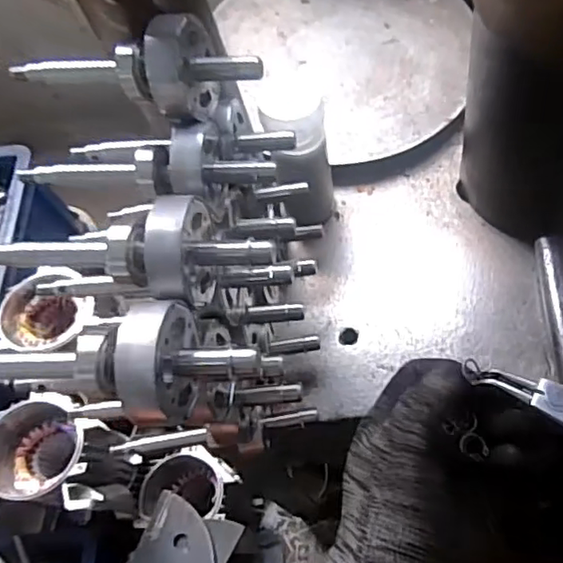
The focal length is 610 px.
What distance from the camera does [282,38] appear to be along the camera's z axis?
598 mm

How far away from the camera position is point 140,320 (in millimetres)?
261

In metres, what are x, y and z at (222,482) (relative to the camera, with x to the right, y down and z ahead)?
(-0.058, 0.232, 0.727)

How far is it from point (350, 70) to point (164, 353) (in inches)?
15.30

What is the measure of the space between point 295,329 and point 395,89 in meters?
0.238

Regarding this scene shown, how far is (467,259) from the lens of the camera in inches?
18.66

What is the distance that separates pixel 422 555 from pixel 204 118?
0.248 m

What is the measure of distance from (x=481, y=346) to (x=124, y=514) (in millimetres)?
467

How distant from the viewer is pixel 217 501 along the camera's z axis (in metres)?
0.729

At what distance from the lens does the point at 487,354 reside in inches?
16.99

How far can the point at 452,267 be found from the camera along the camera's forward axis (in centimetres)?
47.4

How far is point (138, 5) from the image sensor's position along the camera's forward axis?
1.137ft

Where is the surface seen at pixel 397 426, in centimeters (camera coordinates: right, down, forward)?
(6.1, 7.5, 30.4)

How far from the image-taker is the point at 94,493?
64.9 cm

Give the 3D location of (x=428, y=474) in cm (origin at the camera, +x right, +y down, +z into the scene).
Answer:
(7.5, 9.6, 29.2)

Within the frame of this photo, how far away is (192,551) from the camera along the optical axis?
696 mm
